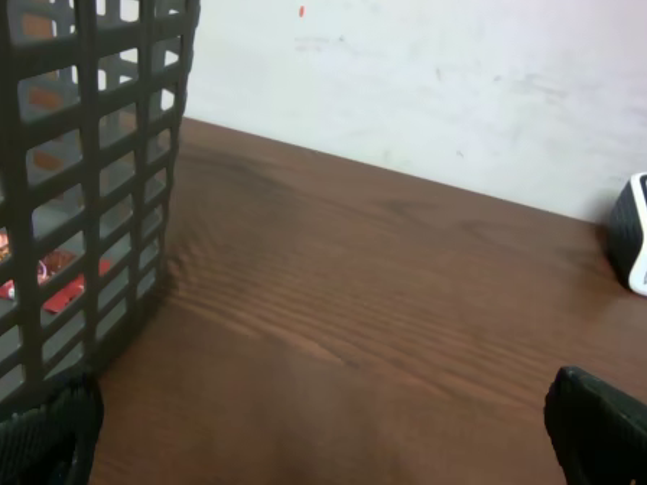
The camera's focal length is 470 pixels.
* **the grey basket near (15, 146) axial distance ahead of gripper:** 0.067 m
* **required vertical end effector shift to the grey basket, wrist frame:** 0.032 m up
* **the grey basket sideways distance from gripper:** 0.092 m left
